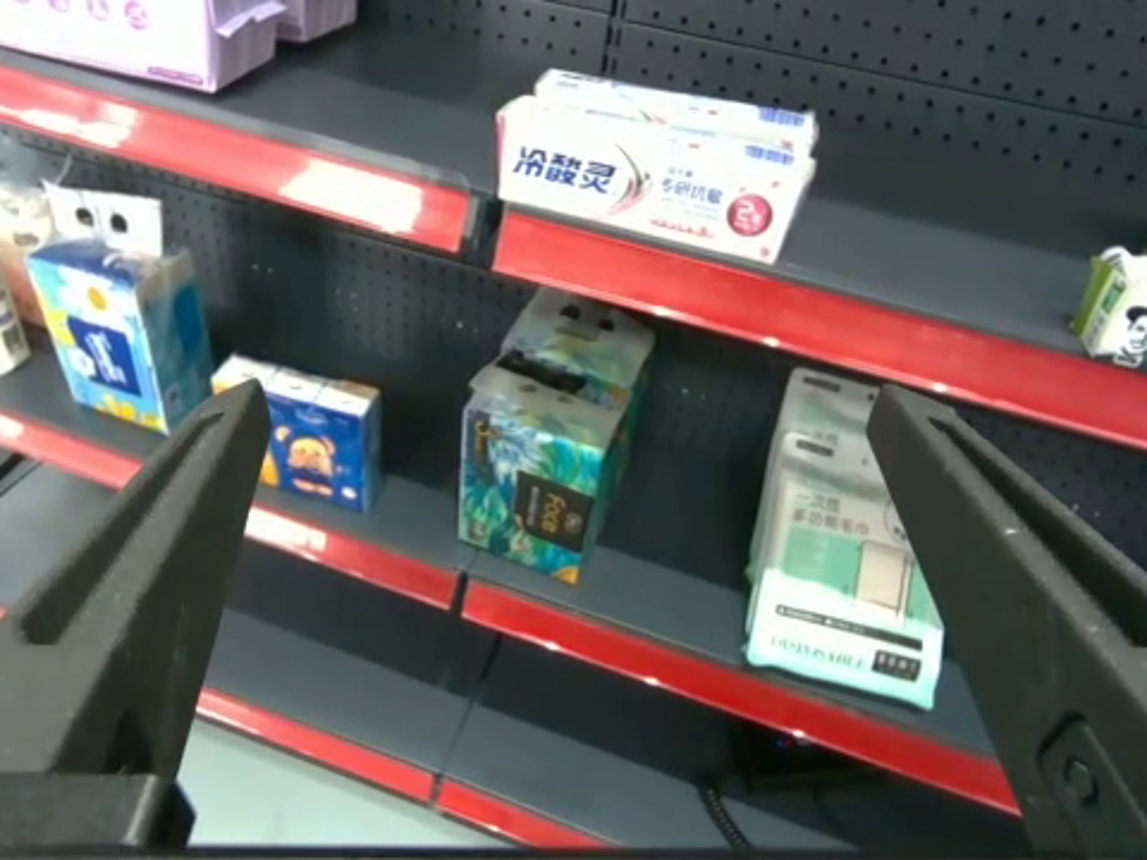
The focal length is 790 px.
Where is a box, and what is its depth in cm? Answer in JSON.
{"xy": [185, 44], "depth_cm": 54.6}
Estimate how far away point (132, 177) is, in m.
0.945
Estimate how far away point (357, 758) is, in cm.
99.6
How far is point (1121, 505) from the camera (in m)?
0.841
